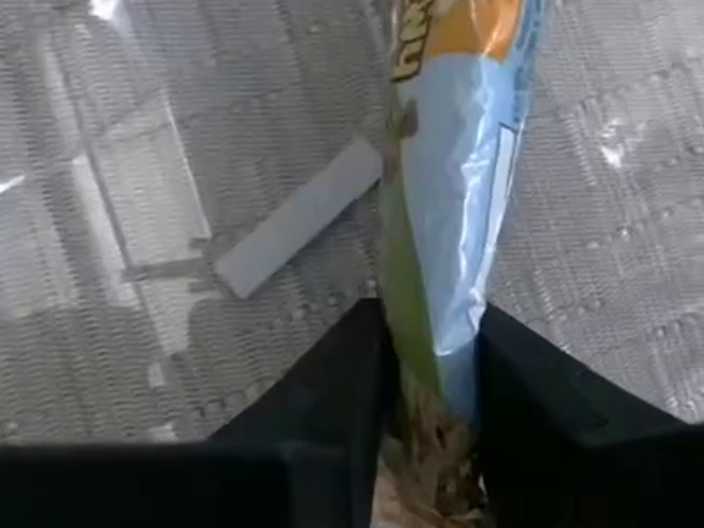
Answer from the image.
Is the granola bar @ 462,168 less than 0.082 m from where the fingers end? Yep
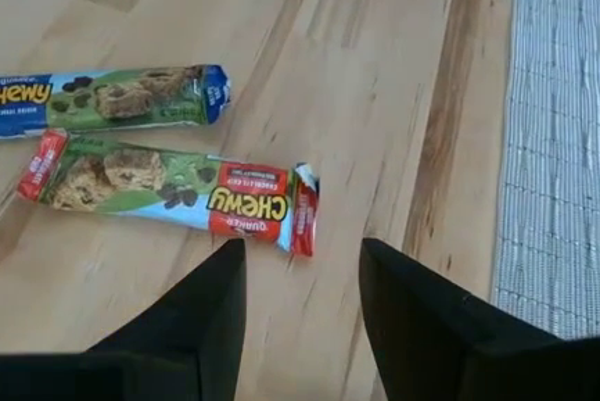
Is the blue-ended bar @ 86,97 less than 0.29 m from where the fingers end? Yep
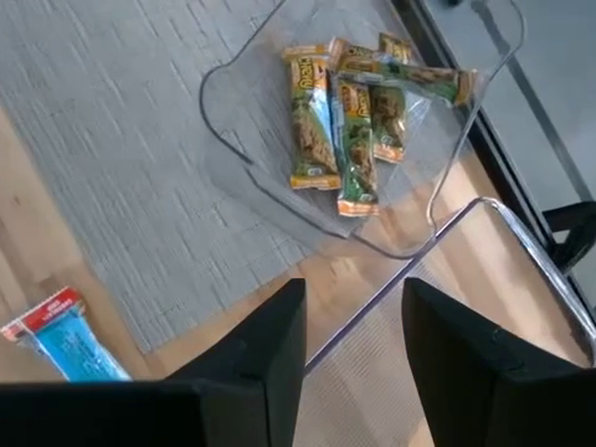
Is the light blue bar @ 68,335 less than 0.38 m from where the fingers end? Yep
